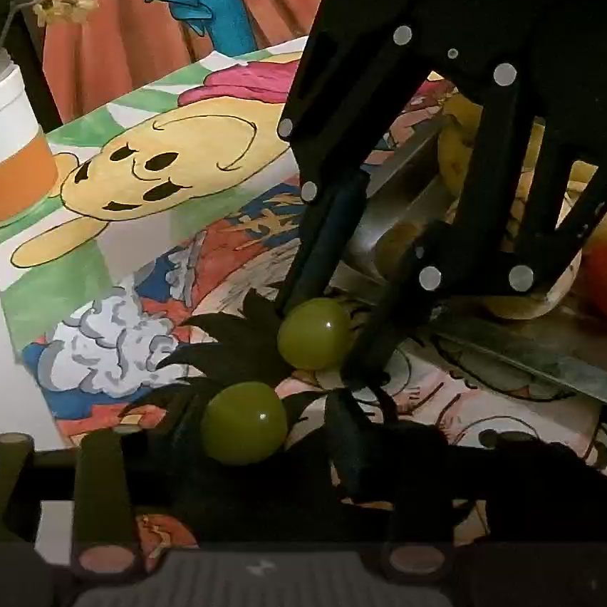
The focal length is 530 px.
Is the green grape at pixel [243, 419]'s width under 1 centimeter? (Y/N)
N.
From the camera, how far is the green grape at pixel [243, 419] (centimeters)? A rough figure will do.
15 centimeters.
